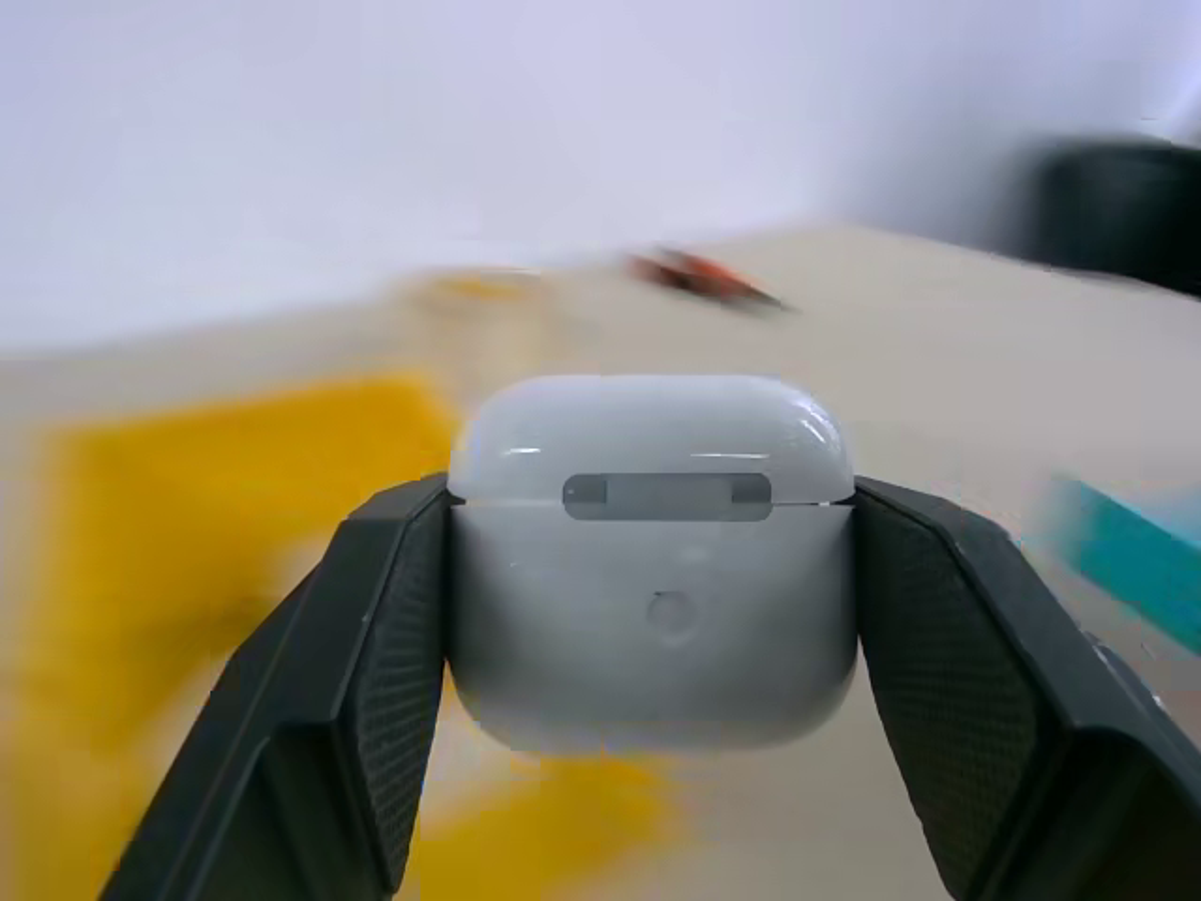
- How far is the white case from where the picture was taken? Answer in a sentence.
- Measured from the camera, the white case is 3.4 inches away.
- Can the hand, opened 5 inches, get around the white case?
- Yes
